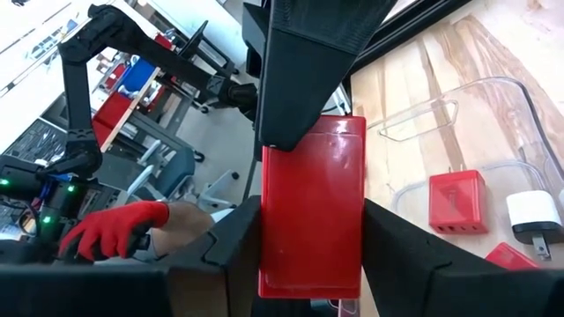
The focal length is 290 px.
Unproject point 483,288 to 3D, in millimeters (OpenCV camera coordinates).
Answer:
(33, 21, 46)

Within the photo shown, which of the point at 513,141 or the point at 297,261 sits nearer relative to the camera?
the point at 297,261

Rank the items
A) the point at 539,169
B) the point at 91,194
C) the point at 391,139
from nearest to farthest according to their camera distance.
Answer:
the point at 539,169 < the point at 391,139 < the point at 91,194

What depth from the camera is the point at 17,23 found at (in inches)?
131.74

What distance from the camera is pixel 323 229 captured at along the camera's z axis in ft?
0.31

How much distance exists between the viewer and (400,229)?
7.7 centimetres

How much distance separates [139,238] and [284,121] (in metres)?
0.45

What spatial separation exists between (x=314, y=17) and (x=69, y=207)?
54.1cm

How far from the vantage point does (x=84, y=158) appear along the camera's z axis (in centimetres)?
48.9

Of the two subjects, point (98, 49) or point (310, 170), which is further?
point (98, 49)

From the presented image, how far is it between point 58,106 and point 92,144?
12.415 ft

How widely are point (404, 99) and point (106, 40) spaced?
0.54 m

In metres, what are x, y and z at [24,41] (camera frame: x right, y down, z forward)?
(-3.055, -1.412, 3.359)

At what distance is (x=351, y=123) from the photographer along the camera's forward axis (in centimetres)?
9.2

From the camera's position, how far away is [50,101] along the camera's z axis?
3.37 metres

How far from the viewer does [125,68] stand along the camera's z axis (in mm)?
3488

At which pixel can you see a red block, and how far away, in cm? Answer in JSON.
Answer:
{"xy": [315, 211], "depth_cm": 9.4}

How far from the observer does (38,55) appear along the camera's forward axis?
11.175 ft
